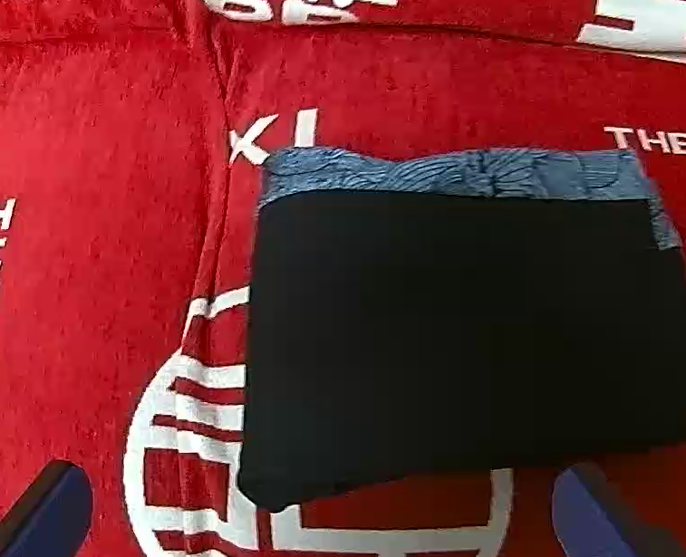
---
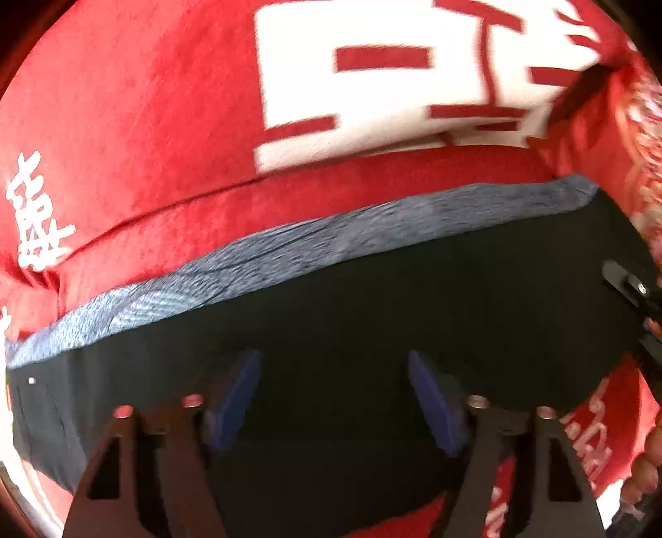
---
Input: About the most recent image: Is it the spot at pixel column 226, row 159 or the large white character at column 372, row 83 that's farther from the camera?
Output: the spot at pixel column 226, row 159
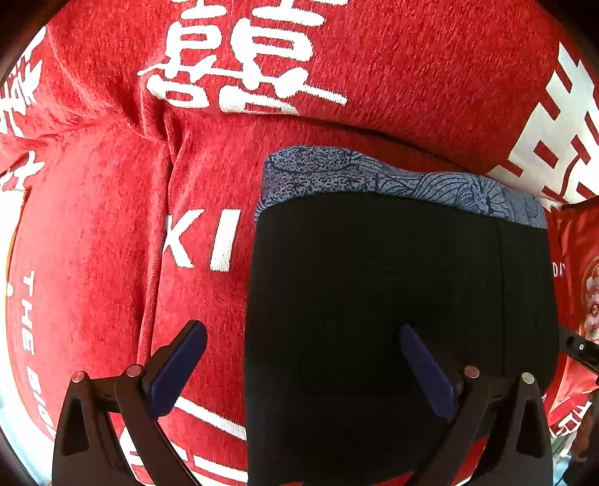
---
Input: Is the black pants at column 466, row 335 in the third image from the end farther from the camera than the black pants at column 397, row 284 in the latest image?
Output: yes
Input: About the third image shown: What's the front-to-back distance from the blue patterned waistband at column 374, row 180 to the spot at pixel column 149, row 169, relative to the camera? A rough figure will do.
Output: roughly 6 cm
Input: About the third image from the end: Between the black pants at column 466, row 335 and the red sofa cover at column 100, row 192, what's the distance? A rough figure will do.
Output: roughly 31 cm
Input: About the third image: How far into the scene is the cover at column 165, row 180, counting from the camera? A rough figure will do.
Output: roughly 19 cm
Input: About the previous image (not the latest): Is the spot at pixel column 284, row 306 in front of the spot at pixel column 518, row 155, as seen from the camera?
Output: yes
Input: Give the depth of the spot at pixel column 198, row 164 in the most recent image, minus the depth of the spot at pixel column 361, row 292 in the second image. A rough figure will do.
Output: 5 cm
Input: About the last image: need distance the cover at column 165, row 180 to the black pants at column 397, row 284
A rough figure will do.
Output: roughly 22 cm
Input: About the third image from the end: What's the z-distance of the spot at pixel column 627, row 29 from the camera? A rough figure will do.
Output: roughly 44 cm
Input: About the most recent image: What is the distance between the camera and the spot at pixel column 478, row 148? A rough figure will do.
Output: roughly 16 cm
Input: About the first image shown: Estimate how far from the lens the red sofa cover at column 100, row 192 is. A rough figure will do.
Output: roughly 42 cm
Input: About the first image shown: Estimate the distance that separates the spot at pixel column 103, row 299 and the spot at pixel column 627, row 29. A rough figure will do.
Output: roughly 52 cm
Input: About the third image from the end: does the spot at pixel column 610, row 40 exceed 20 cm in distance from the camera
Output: yes
